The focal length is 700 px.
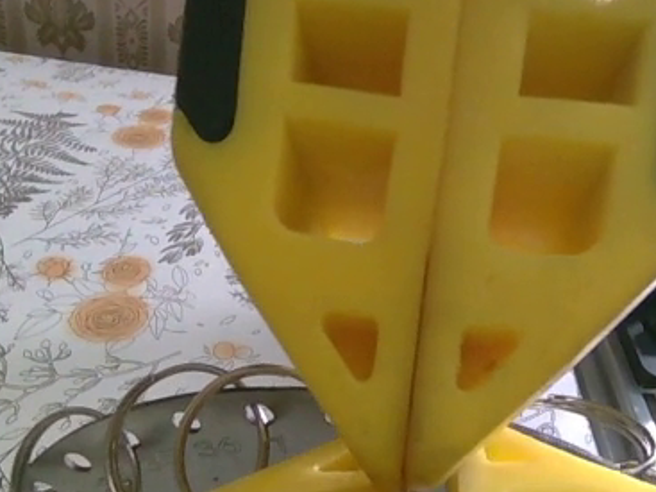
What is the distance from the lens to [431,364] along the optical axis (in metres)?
0.06

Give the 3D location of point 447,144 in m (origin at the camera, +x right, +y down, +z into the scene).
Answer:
(0.011, -0.009, 0.061)

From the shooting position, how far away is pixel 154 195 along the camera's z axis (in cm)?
49.3

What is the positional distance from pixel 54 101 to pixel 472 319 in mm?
604

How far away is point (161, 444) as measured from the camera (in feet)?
1.04

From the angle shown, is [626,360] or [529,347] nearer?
[529,347]

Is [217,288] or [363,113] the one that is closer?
[363,113]

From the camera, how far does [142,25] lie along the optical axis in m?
0.71

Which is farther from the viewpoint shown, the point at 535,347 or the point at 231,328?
the point at 231,328

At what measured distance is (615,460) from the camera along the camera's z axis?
1.096 ft

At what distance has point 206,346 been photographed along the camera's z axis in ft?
1.23

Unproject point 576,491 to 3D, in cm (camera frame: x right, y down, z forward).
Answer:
(2.6, 2.5, 7.1)

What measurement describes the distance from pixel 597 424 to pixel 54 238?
0.33 m

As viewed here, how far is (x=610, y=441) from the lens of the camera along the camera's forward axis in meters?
0.34

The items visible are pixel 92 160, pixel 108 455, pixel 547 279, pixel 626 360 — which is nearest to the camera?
pixel 547 279

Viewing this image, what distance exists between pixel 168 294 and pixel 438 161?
362 mm

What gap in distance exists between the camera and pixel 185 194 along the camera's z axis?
0.50 m

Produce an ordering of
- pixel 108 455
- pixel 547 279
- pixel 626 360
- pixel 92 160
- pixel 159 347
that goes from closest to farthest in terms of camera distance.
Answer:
pixel 547 279 < pixel 108 455 < pixel 159 347 < pixel 626 360 < pixel 92 160

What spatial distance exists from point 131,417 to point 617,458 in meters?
0.23

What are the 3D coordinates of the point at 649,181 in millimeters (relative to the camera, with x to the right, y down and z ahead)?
(28, -6, 58)

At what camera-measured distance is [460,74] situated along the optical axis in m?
0.06

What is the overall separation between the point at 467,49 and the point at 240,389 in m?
0.30
